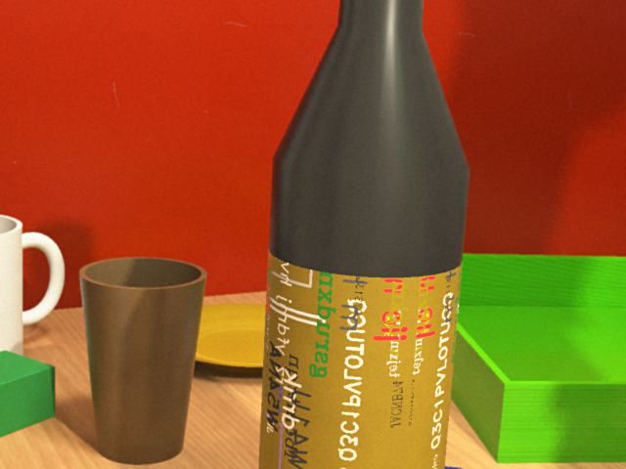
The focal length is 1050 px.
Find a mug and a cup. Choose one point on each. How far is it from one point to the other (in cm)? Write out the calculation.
Mug: pixel (14, 281), depth ≈ 67.1 cm
Cup: pixel (141, 353), depth ≈ 53.7 cm
Difference in the image plane ≈ 10.8 cm
Depth difference = 67.1 - 53.7 = 13.4 cm
Total distance = sqrt(difference in the image plane^2 + depth difference^2) = sqrt(10.8^2 + 13.4^2) = 17.2 cm
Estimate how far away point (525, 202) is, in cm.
102.0
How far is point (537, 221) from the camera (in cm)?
103.2
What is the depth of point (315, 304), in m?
0.382
